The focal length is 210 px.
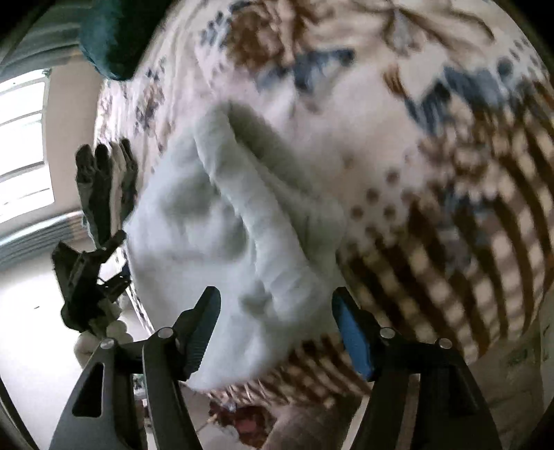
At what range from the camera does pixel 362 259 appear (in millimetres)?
189

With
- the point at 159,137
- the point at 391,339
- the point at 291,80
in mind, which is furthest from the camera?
the point at 159,137

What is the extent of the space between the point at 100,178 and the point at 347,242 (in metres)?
0.69

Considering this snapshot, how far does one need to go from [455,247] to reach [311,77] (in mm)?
212

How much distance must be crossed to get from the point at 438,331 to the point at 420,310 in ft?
0.11

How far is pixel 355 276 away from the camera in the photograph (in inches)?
7.76

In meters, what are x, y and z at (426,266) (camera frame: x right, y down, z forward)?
(0.132, 0.028, 0.148)

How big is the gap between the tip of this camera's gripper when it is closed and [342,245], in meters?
0.10

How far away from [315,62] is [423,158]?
5.69 inches

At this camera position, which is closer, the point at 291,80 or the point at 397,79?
the point at 397,79

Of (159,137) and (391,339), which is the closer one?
(391,339)

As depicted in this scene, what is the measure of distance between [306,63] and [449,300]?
0.28 meters

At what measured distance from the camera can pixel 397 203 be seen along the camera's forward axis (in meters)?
0.16

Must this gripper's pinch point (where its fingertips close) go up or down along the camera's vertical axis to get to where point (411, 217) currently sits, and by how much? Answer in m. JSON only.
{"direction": "up", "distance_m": 0.051}

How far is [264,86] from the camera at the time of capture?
0.671 feet

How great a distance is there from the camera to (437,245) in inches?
5.47

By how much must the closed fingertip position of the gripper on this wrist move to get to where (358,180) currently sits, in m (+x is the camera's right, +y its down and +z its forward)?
(0.073, -0.085, 0.045)

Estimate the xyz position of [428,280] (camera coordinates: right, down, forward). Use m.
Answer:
(0.137, 0.041, 0.148)

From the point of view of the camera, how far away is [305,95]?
18.0 centimetres

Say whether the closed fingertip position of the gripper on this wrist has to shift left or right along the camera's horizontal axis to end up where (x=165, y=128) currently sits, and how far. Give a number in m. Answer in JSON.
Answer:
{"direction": "left", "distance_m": 0.242}

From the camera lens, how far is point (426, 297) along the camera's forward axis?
0.494 feet

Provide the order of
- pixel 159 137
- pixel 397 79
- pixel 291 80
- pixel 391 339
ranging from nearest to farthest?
pixel 391 339, pixel 397 79, pixel 291 80, pixel 159 137

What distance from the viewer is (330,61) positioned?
151mm

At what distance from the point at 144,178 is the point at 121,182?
113 millimetres

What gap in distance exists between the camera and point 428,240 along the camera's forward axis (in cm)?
14.4

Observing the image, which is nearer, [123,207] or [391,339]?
[391,339]

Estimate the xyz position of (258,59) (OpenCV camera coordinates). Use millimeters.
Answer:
(-22, -223, 198)
